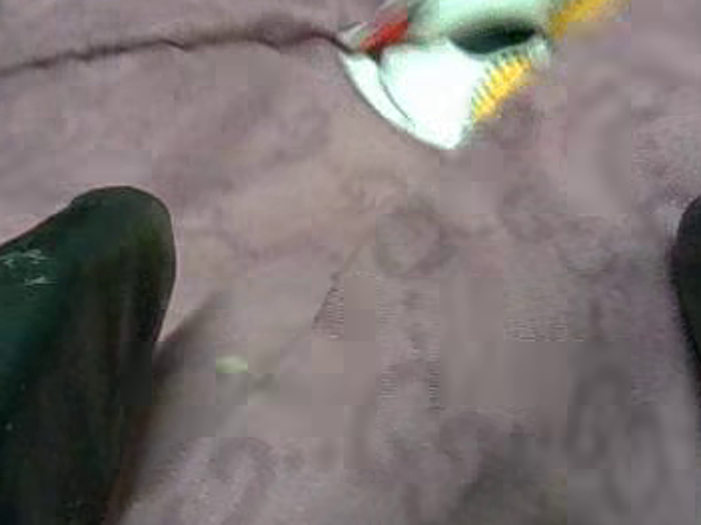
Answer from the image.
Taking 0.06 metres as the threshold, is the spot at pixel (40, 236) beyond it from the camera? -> Yes.
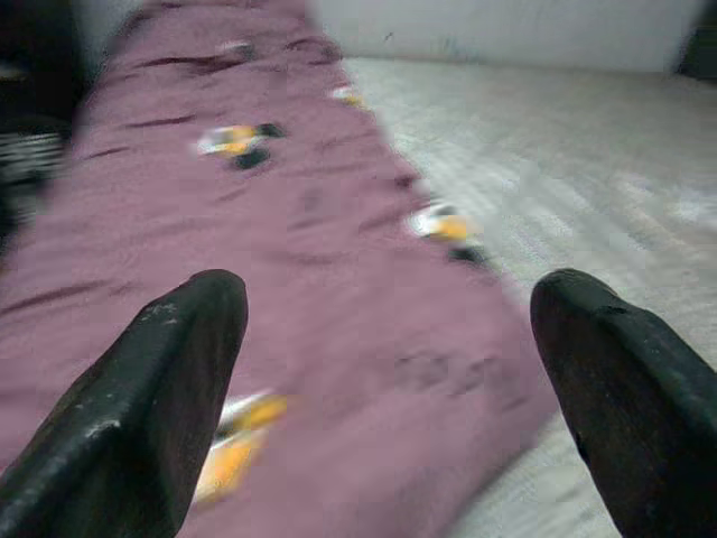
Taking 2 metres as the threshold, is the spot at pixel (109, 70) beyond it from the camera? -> No.
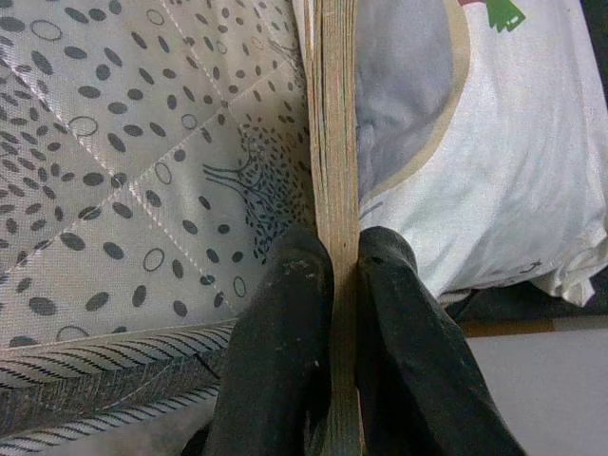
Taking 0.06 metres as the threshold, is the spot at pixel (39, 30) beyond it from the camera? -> Yes.
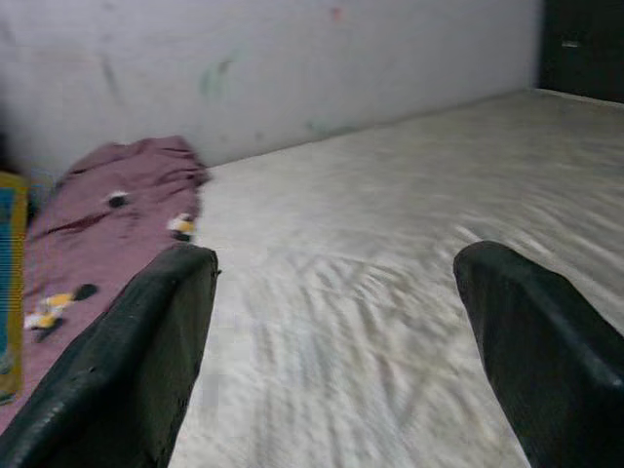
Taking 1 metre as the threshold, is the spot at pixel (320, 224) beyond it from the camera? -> No.
